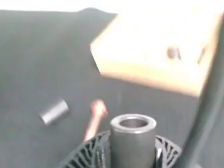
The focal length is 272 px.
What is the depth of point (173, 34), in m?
0.423
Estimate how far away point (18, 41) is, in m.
0.490
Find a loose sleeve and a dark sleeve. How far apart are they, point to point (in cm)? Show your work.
Loose sleeve: at (54, 110), depth ≈ 35.9 cm
Dark sleeve: at (131, 162), depth ≈ 11.1 cm
Offset in the image plane ≈ 11.7 cm
Depth offset = 35.9 − 11.1 = 24.8 cm
Straight-line distance = √(offset in the image plane² + depth offset²) = √(11.7² + 24.8²) = 27.4 cm
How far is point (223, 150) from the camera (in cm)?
28.4
